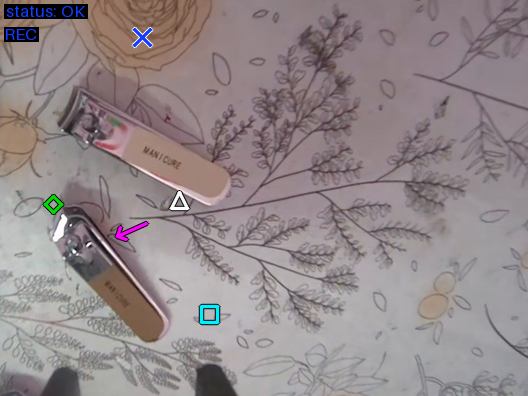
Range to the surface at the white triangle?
approx. 5.2 inches
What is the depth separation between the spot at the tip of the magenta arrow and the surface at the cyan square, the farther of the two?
approx. 1.0 inches
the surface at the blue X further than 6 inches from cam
no
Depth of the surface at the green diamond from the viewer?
approx. 4.5 inches
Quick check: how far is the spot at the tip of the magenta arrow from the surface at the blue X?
approx. 2.4 inches
